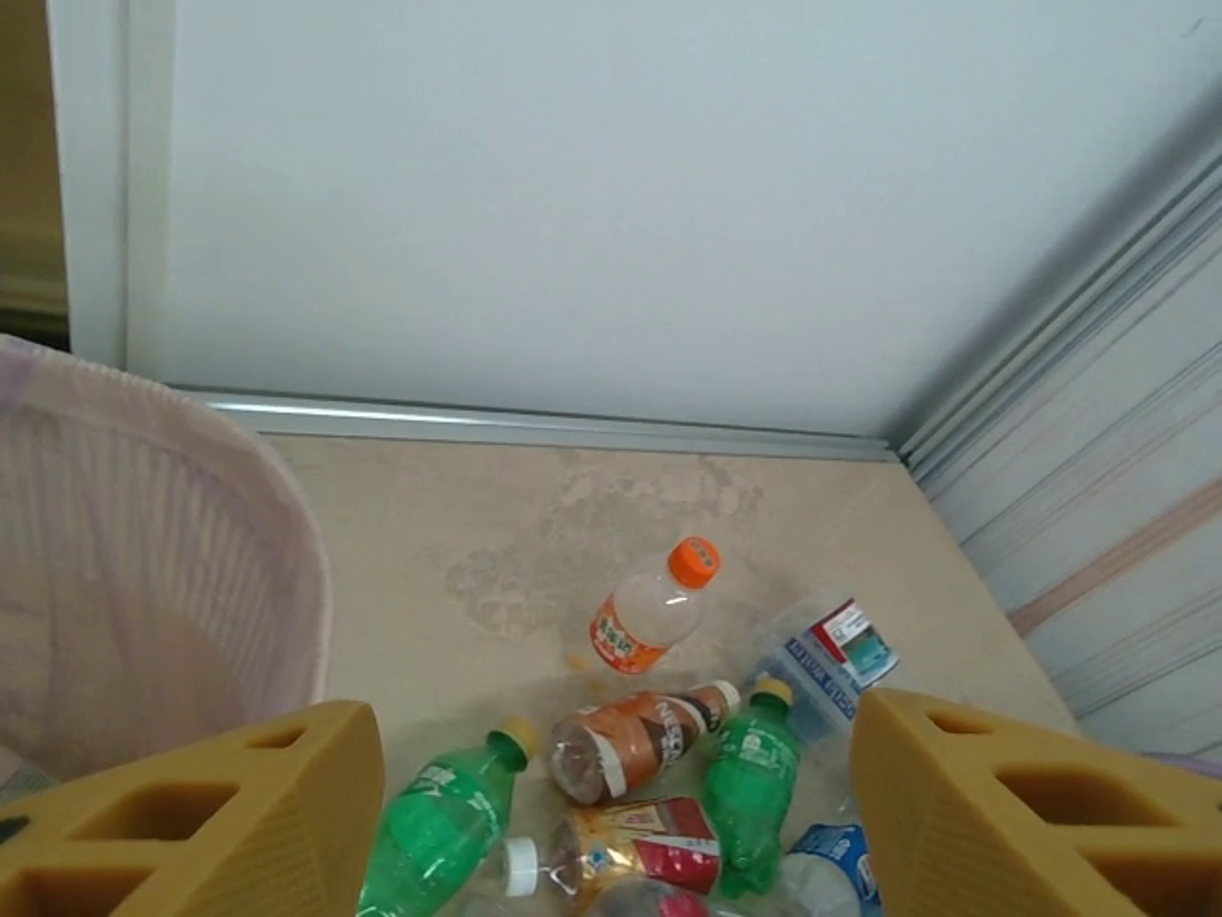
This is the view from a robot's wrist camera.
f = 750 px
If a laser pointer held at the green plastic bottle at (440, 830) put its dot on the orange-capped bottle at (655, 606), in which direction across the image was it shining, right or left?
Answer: Right
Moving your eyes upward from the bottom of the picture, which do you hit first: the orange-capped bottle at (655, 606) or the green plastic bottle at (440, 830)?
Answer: The green plastic bottle
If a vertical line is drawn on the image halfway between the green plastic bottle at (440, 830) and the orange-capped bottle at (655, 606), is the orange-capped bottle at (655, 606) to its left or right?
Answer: Right
